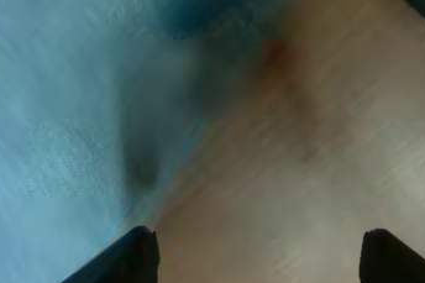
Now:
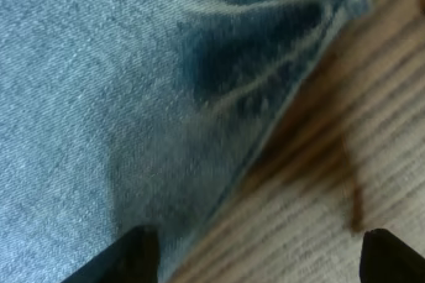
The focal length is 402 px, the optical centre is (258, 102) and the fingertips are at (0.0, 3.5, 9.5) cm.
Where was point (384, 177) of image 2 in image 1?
[336, 115]
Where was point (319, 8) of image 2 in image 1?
out of view
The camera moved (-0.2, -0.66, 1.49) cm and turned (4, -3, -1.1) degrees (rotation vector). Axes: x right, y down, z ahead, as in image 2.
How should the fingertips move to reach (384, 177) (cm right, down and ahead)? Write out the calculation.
Same point in image 1: (336, 115)
Lens distortion: small
Corrected for the turn = (336, 115) rotated by (-4, 3, 1.1) degrees = (358, 145)
Parallax in y = 145 - 177 = -32 px
Pixels from centre = 145 - 102 = 43 px
Depth = (focal length · move down - pixels from centre · move ahead) / parallax = (402 · (-0.66) - 43 · 1.49) / (-32) = (-265.32 - 64.07) / (-32) = -329.39 / (-32) = 10.3 cm
Right of the camera = (x - centre x) · depth / focal length = (384 - 258) · 10.3 / 402 = 3.2 cm
Down from the camera = (y - centre y) · depth / focal length = (177 - 102) · 10.3 / 402 = 1.9 cm
From the fingertips = (right, down, depth) - fingertips = (3.2, 1.9, 10.3) - (0.0, 3.5, 9.5) = (3.2, -1.6, 0.8) cm
Between the fingers? maybe
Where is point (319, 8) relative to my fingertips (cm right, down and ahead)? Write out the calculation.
Same point in image 1: out of view, so can't triangulate
Depth ≈ 9.0 cm
Right of the camera = (x - centre x) · depth / focal length = (319 - 258) · 9.0 / 402 = 1.4 cm
Down from the camera = (y - centre y) · depth / focal length = (8 - 102) · 9.0 / 402 = -2.1 cm
From the fingertips = (right, down, depth) - fingertips = (1.4, -2.1, 9.0) - (0.0, 3.5, 9.5) = (1.4, -5.6, -0.5) cm
Between the fingers? no
